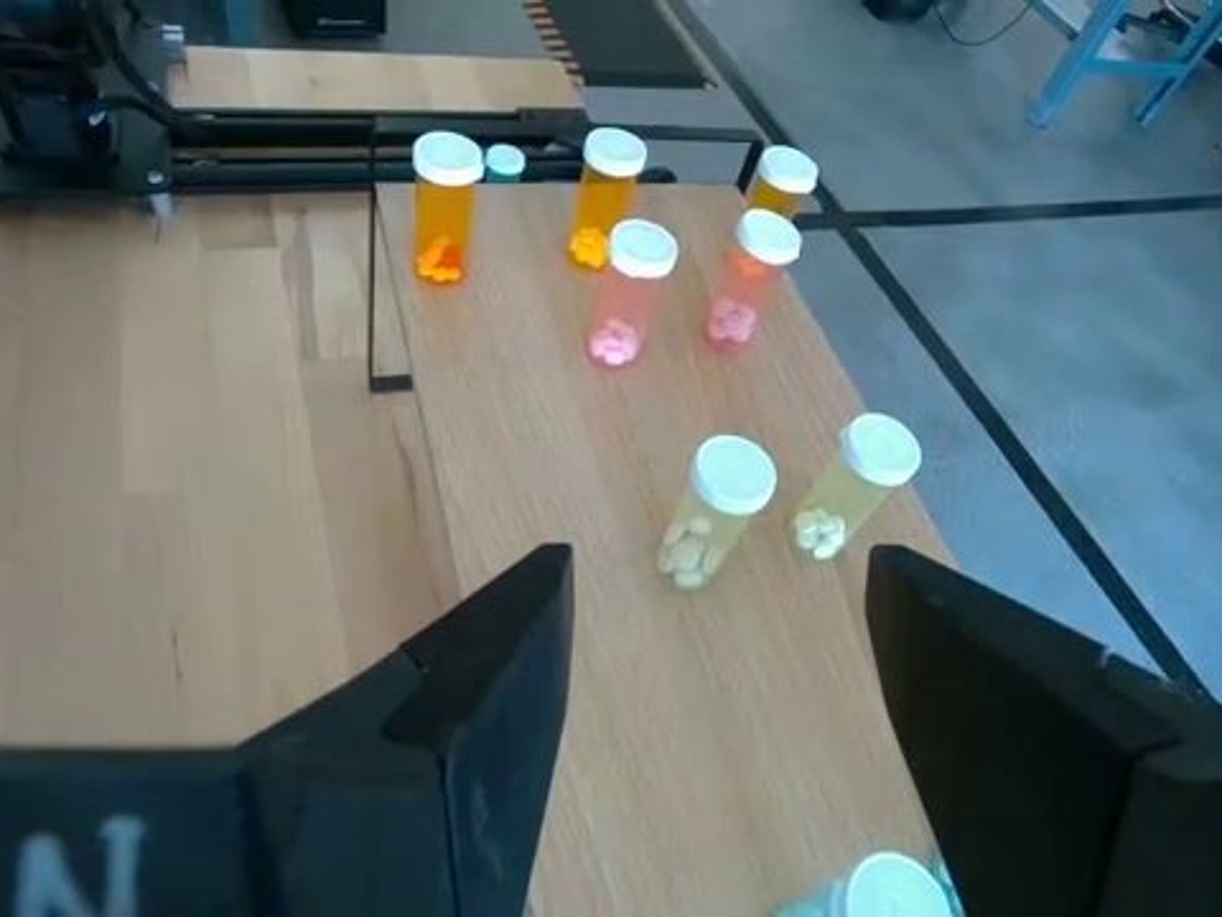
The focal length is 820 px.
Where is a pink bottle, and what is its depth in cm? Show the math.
Pixel: (765, 253)
Edge pixels: (728, 349), (777, 215)
Size in pixels = sqrt((777 - 728)**2 + (349 - 215)**2) = 143 px
Real size ~ 6.4 cm
Distance = focal length * real size / size in pixels = 820 * 6.4 / 143 = 36.7 cm
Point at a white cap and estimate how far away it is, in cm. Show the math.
Pixel: (734, 472)
Edge pixels: (693, 476), (775, 476)
Size in pixels = 775 - 693 = 82 px
Real size ~ 2.6 cm
Distance = focal length * real size / size in pixels = 820 * 2.6 / 82 = 26.0 cm
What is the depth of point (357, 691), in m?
0.07
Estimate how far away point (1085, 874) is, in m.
0.06
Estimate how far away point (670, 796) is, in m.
0.25
